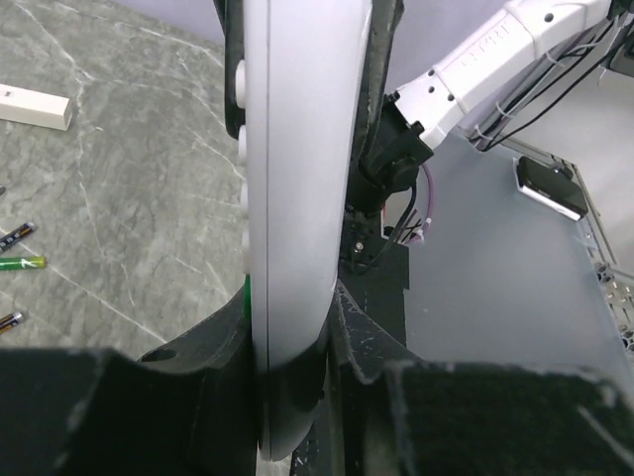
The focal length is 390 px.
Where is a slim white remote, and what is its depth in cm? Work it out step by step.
Pixel: (35, 104)
Edge pixels: (32, 124), (38, 91)
Span in the image = sqrt((38 - 32)**2 + (124 - 91)**2) = 34 px
Real span ~ 3.6 cm
Depth = focal length * real span / span in the image = 390 * 3.6 / 34 = 41.3 cm
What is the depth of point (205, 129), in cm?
50.9
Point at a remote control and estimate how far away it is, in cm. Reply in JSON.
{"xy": [297, 198], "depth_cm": 7.2}
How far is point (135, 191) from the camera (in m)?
0.422
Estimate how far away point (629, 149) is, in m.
0.849
